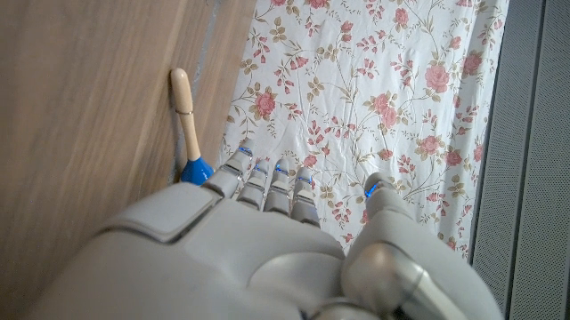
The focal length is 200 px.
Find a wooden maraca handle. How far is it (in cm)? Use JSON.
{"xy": [179, 76], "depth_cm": 19.9}
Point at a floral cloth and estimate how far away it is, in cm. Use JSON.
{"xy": [362, 93], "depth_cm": 60.9}
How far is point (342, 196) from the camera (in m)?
0.598
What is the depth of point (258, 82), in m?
0.556
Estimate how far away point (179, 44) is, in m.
0.203
